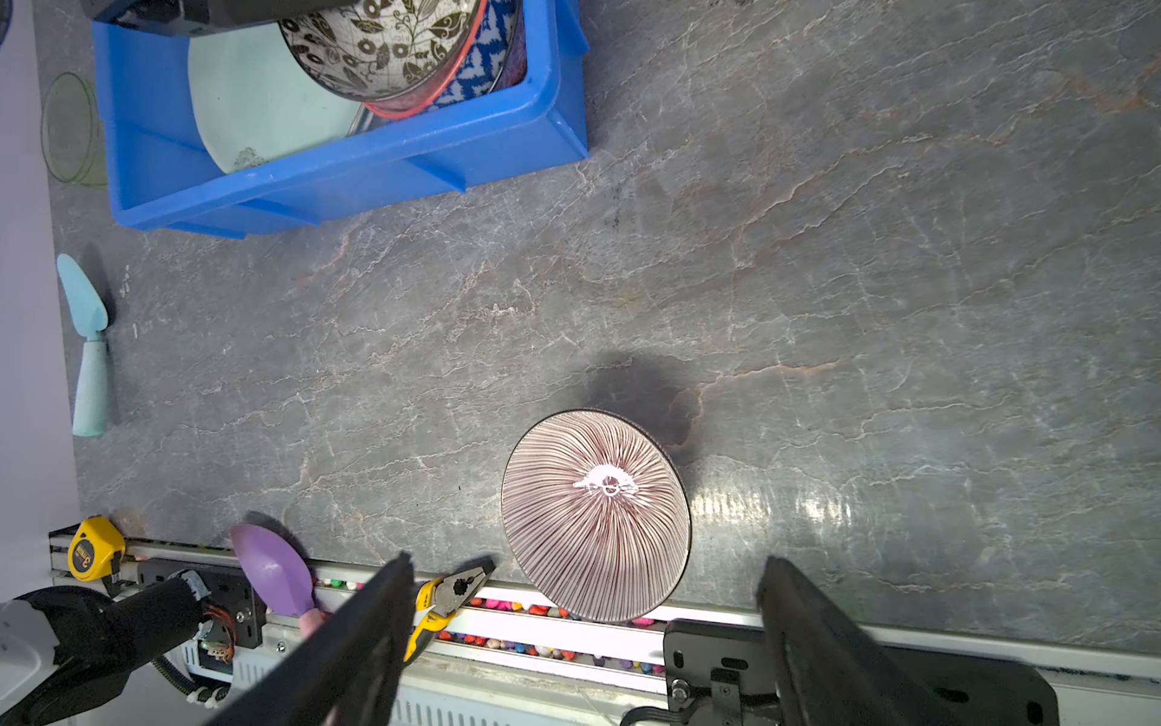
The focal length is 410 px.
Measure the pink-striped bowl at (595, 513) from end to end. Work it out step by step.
Physical span: about 10.9 cm
Opposite edges: (526, 576), (666, 454)
Apparent span = sqrt((666 - 526)^2 + (576 - 454)^2) = 186 px
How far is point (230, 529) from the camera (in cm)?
42.6
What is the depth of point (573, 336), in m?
0.291
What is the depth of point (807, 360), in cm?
24.3
